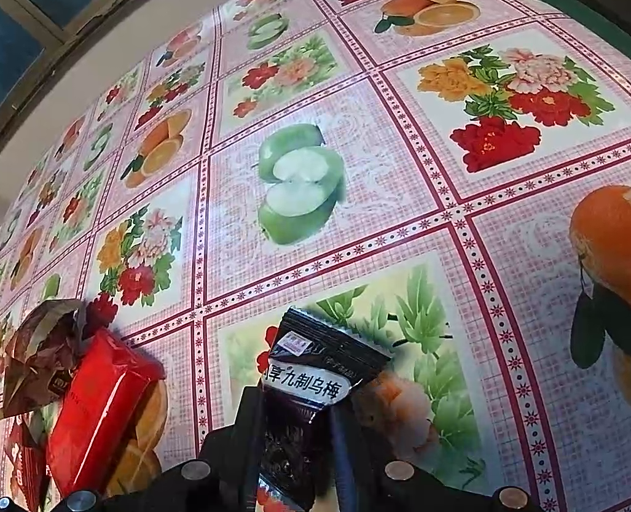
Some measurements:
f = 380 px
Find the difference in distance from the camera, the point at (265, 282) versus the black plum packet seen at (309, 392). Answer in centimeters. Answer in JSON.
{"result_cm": 5.4}
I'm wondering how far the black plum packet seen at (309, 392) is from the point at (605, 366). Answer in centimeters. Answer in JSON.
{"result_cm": 9.4}
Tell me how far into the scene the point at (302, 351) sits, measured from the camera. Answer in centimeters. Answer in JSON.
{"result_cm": 11.3}
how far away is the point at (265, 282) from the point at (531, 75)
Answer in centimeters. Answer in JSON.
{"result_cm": 17.1}
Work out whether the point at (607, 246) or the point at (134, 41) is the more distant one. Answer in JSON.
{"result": "point at (134, 41)"}
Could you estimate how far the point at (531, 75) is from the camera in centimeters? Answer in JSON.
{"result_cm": 15.5}
